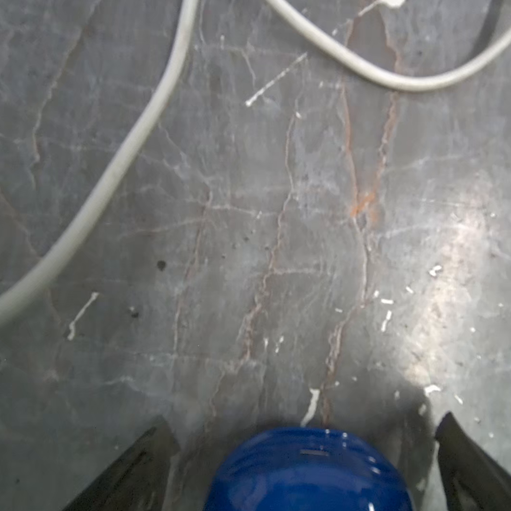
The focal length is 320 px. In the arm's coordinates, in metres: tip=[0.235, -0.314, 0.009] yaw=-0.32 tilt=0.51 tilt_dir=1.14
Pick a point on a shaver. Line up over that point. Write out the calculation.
Shaver: pixel (307, 487)
Spot straight below the gripper: (301, 441)
Offset right in the image ≈ 0.000 m
Offset up in the image ≈ -0.001 m
Image right, in the arm's axes = (cos(yaw), sin(yaw)) = (cos(-0.32), sin(-0.32)) = (0.949, -0.315)
Image up, in the arm's axes = (-sin(yaw), cos(yaw)) = (0.315, 0.949)
Move = offset right · image right + offset up · image up = 0.000 · (0.949, -0.315) + (-0.001) · (0.315, 0.949) = (0.000, -0.001) m
Target = tip + move = (0.235, -0.314) + (0.000, -0.001) = (0.235, -0.315) m
Length of the move = √(0.000² + (-0.001)²) = 0.001 m
Lined up before moving (within 0.02 m)? 0.001 < 0.02, so yes
